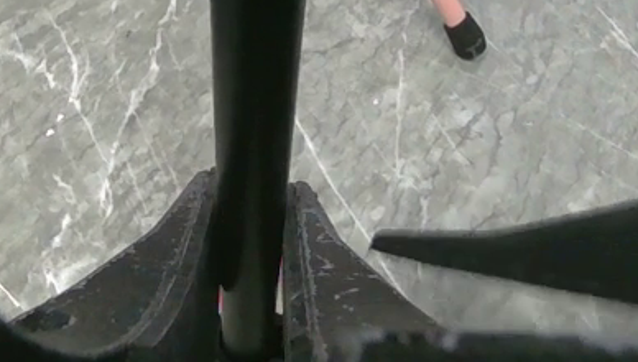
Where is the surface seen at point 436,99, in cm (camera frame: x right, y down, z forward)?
(6.8, -4.8, 41.5)

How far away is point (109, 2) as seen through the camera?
0.425m

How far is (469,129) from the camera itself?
1.330ft

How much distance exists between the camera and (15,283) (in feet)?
1.052

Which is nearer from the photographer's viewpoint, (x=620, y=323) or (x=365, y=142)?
(x=620, y=323)

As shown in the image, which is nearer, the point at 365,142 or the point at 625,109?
the point at 365,142

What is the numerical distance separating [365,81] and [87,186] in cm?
16.8

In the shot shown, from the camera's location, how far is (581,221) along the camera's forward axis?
13.3 cm

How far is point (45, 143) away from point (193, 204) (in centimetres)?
26.9

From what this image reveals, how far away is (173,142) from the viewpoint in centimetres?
37.5

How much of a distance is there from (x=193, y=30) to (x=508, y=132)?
19.5cm

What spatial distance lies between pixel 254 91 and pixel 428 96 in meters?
0.332

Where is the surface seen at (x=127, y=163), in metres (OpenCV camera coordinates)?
(-0.099, -0.009, 0.363)

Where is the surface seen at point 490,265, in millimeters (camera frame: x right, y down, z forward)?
(34, 17, 147)

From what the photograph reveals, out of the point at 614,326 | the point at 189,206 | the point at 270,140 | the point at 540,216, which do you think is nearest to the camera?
the point at 270,140

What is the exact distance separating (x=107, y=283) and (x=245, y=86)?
0.101ft

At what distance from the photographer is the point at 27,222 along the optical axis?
1.109ft

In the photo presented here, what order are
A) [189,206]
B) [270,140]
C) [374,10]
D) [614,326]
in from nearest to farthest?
1. [270,140]
2. [189,206]
3. [614,326]
4. [374,10]

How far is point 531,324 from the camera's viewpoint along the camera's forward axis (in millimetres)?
344

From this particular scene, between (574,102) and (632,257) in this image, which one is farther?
(574,102)

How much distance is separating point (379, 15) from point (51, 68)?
0.202 meters

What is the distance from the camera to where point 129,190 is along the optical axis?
35.5 cm

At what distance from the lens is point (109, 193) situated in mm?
353
